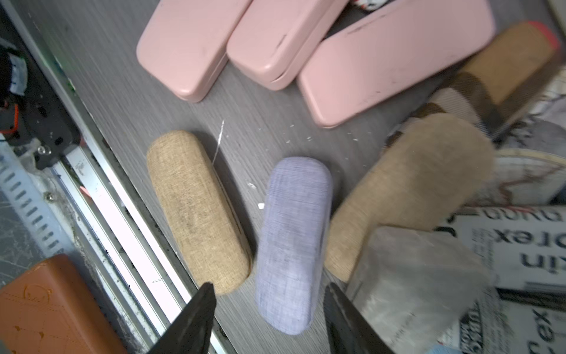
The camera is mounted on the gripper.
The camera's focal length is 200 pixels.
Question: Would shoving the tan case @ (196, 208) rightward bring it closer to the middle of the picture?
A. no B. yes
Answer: B. yes

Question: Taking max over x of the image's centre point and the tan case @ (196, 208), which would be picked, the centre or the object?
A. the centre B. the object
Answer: A. the centre

